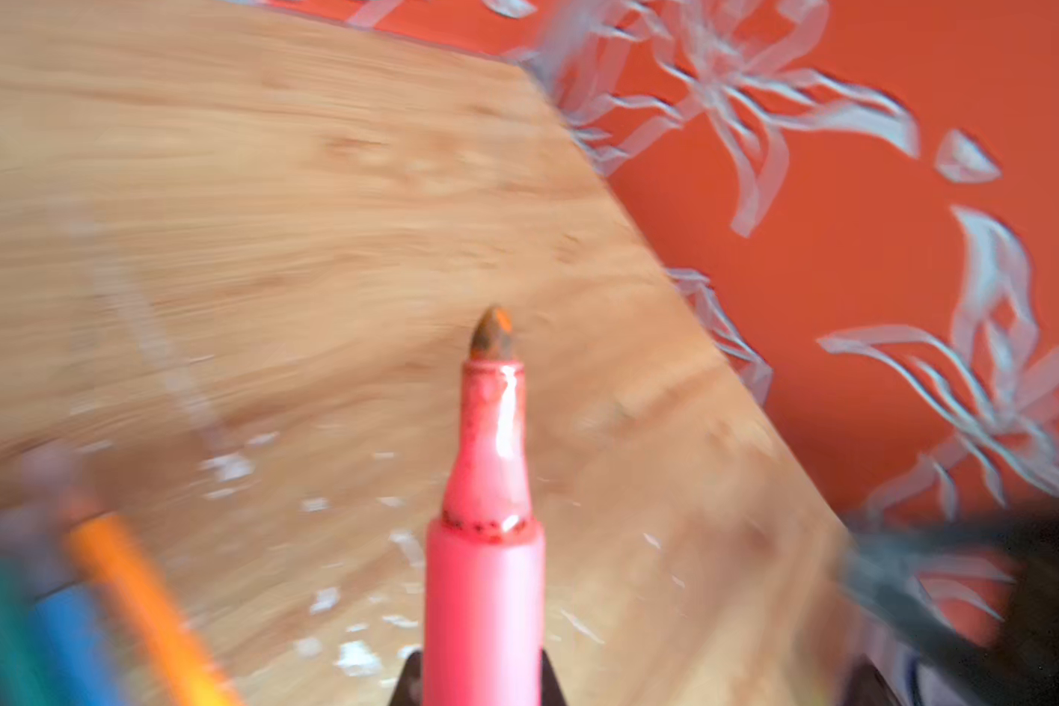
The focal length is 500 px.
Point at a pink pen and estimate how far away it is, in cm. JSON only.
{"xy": [485, 536], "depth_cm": 6.0}
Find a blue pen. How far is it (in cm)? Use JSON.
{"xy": [66, 618], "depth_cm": 18.6}
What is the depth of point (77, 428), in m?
0.226
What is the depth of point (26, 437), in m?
0.215
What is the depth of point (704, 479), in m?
0.458
